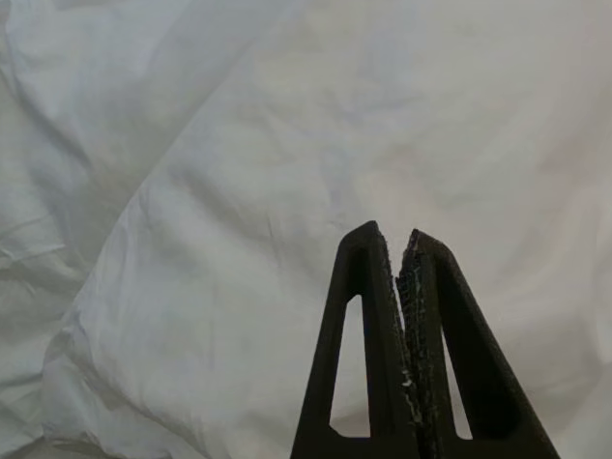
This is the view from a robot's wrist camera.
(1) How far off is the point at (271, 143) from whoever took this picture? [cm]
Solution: About 23.3 centimeters.
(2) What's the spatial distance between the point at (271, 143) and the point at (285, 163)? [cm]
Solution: approx 1.1 centimeters
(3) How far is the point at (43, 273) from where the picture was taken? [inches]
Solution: I'd say 13.8 inches.
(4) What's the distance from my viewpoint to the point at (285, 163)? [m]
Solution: 0.228 meters, roughly.
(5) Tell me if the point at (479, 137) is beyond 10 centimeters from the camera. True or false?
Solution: true
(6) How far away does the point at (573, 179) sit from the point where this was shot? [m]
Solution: 0.257 meters.
